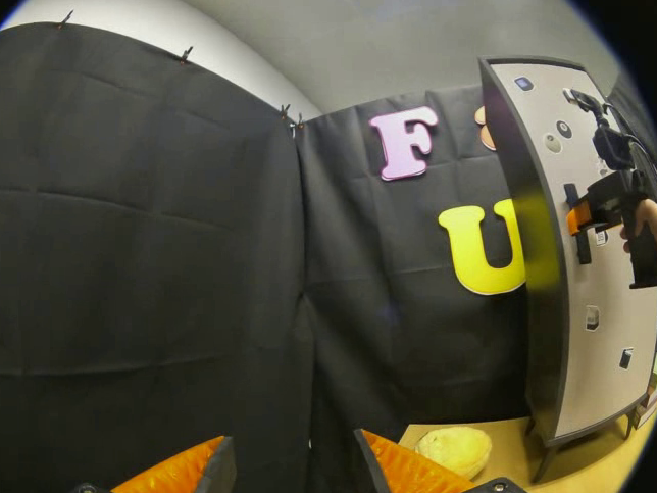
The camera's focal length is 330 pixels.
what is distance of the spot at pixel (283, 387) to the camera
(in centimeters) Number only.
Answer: 107
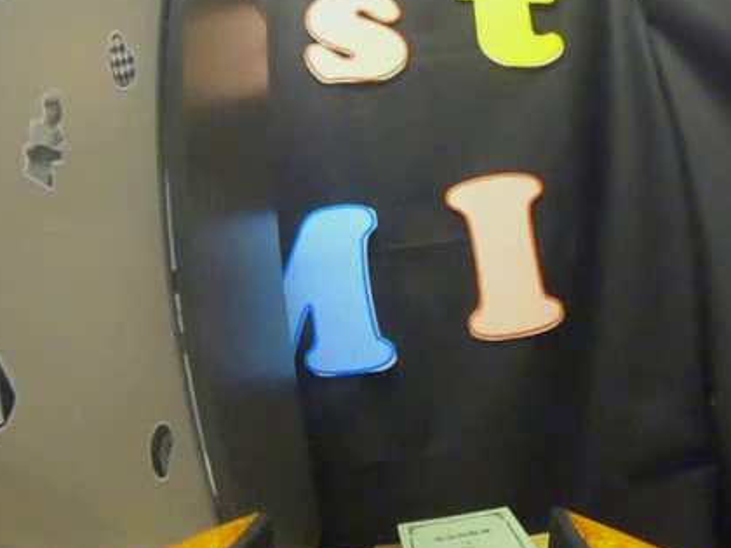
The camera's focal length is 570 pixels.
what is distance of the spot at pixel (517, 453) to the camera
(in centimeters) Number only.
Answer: 83
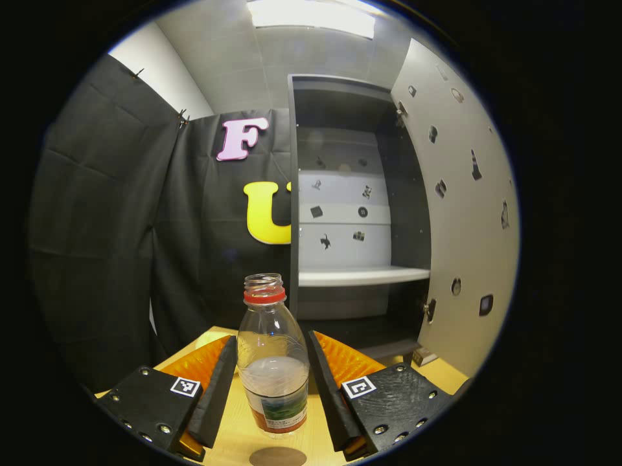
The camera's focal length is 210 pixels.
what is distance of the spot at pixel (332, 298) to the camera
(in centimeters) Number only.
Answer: 72
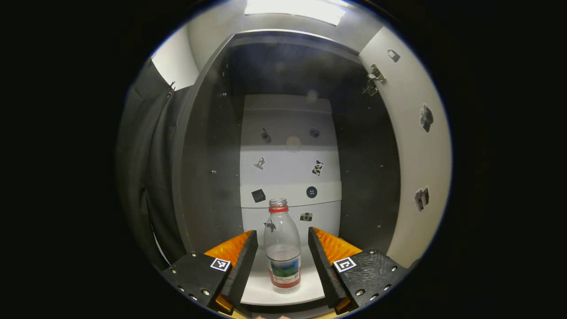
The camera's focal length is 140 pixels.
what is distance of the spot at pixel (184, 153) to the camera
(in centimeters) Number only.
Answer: 13
